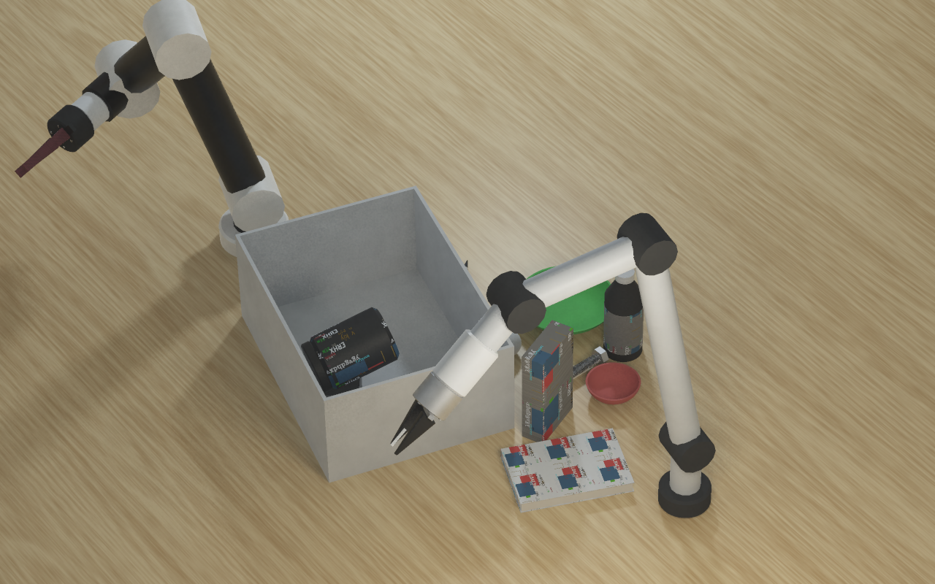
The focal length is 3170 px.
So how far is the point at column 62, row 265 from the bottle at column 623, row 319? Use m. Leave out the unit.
0.93
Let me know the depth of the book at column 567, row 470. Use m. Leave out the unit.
4.71
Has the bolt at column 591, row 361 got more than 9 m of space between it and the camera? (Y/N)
N.
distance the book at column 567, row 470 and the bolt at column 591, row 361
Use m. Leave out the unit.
0.24
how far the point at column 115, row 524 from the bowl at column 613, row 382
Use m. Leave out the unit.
0.80
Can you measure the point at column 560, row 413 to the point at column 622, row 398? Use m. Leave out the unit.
0.10
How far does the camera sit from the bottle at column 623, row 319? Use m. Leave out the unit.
4.85
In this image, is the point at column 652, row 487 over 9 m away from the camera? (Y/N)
N.
